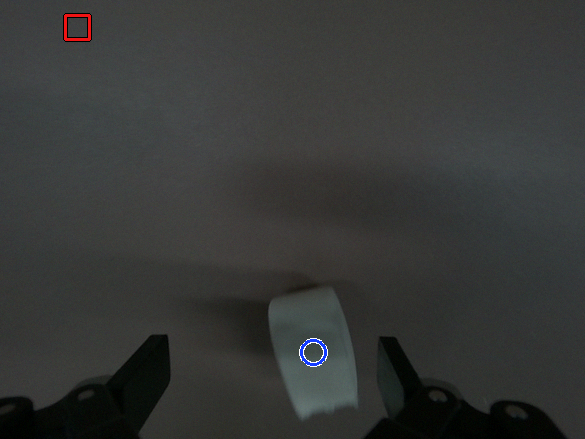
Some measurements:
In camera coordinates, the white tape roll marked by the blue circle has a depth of 6.7 inches.
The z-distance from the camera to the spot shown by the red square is 6.7 inches.
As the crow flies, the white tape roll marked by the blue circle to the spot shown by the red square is 7.6 inches.
